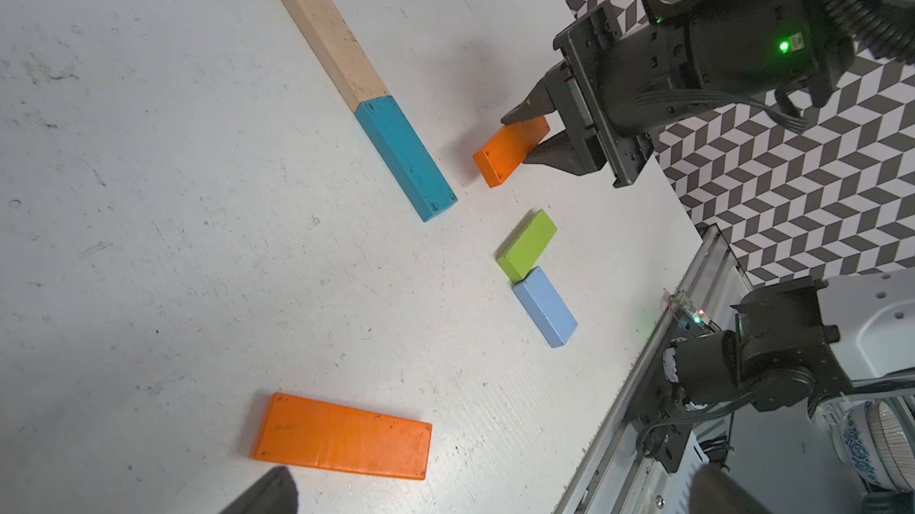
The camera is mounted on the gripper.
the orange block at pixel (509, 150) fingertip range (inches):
9.8
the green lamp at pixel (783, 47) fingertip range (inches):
8.8
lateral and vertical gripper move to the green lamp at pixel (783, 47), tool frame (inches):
right by 5.7; up by 3.3
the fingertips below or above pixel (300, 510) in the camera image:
above
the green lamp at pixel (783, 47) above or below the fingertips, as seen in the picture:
above
